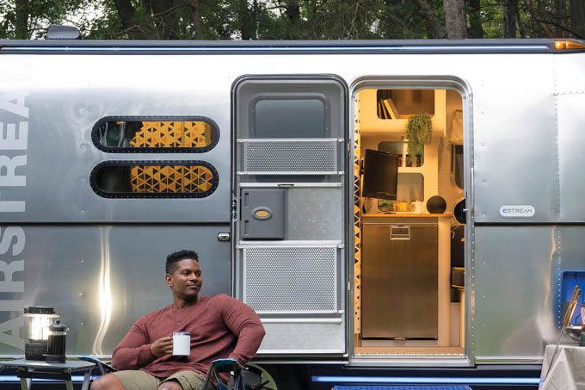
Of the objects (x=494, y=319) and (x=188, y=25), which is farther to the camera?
(x=188, y=25)

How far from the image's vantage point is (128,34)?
15204 mm

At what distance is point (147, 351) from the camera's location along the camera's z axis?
6486mm

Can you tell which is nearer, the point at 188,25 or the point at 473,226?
the point at 473,226

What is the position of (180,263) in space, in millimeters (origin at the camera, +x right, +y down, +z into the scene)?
(-559, 338, 6607)

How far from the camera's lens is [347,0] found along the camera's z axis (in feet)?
45.3

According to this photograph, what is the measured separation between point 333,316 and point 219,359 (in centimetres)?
154

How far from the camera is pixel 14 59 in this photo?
7.95 meters

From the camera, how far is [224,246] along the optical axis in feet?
25.3

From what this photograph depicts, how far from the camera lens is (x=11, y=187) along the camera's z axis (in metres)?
7.76

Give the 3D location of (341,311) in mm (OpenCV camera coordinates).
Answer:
(284, 677, 7716)

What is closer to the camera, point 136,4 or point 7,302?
point 7,302

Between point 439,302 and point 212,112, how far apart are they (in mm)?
2302

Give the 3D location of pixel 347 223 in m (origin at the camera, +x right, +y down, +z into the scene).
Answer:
(0.33, 0.17, 7.76)

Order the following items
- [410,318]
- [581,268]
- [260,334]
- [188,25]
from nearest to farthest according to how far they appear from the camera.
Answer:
[260,334]
[581,268]
[410,318]
[188,25]

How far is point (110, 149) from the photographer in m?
7.78

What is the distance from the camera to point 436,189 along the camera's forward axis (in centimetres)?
969

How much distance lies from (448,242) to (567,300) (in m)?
1.64

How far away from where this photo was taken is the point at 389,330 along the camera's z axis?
9.03m

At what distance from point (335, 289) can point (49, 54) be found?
7.27 feet

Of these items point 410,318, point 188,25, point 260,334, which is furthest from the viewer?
point 188,25

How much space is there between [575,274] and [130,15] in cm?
924

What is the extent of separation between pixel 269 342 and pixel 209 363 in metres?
1.26
